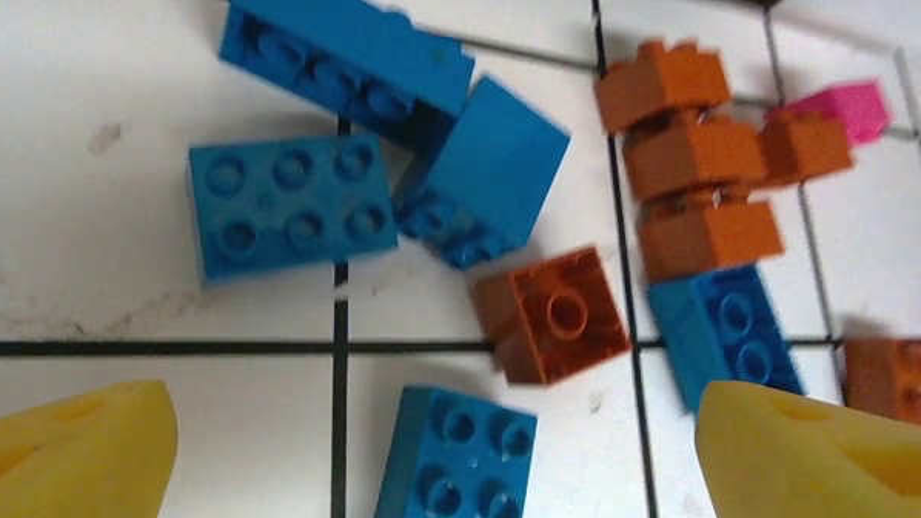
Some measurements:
Prompt: if the hand moves 6.3 cm straight ahead, does it still fall short of the blue brick at pixel <453, 469>
Format: JSON
Response: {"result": false}

Prompt: What horizontal-and-vertical displacement aligns the gripper with the blue brick at pixel <453, 469> in cm? Format: JSON Use signs: + is right and up.
Response: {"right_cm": 1, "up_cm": -5}

